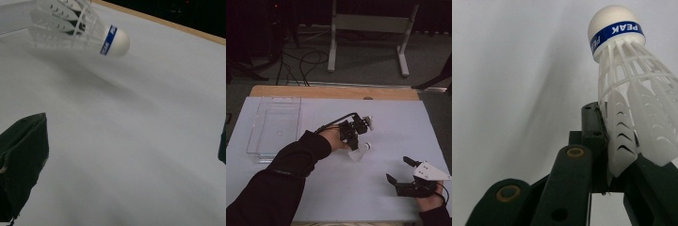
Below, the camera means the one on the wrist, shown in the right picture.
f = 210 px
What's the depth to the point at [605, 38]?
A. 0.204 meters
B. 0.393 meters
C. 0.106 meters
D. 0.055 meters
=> C
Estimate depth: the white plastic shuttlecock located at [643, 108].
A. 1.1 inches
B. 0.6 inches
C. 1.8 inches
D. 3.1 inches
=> D
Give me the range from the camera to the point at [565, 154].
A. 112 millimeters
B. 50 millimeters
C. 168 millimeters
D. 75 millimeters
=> D
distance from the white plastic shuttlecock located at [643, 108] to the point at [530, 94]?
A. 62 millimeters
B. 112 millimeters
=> B
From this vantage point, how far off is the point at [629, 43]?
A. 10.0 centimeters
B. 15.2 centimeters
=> A
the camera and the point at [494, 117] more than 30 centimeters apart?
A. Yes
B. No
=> B
